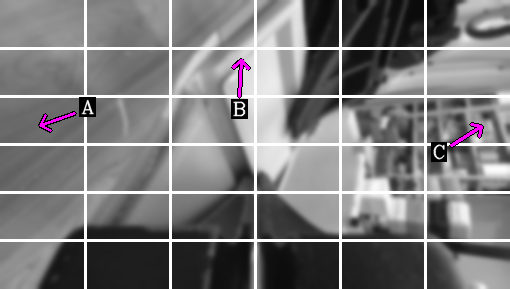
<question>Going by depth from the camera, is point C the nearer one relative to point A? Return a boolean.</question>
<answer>false</answer>
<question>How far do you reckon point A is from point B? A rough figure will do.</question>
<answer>Close to 157 mm.</answer>
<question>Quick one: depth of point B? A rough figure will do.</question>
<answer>91 mm from the camera.</answer>
